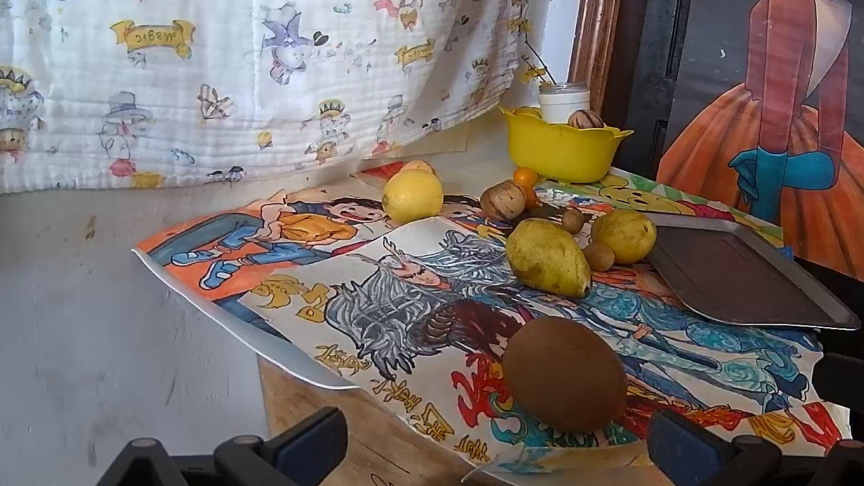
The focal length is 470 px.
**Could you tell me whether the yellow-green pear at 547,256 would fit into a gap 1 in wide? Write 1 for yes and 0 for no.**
0

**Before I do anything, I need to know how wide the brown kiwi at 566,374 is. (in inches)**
Roughly 2.5 in

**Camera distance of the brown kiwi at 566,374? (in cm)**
Roughly 20.9 cm

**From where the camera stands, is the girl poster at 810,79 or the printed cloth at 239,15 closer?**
The printed cloth

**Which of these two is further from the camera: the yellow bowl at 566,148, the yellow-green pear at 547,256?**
The yellow bowl

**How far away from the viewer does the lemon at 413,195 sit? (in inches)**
Roughly 16.9 in

